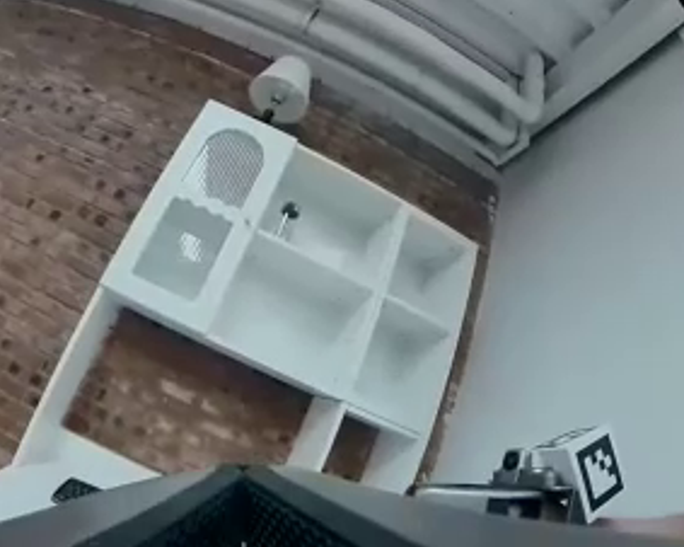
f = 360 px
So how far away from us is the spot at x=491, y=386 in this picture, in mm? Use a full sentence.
From the viewpoint of this photo, the spot at x=491, y=386 is 1355 millimetres away.
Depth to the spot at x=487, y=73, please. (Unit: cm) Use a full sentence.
In this image, the depth of the spot at x=487, y=73 is roughly 136.4 centimetres.
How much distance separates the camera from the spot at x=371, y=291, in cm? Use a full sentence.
From the viewpoint of this photo, the spot at x=371, y=291 is 107.9 centimetres away.
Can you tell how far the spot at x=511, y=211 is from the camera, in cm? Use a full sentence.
The spot at x=511, y=211 has a depth from the camera of 174.2 centimetres.
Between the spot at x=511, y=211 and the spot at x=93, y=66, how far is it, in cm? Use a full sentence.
distance from the spot at x=93, y=66 to the spot at x=511, y=211 is roughly 197.1 centimetres
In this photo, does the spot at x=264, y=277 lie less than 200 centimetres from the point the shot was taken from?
yes
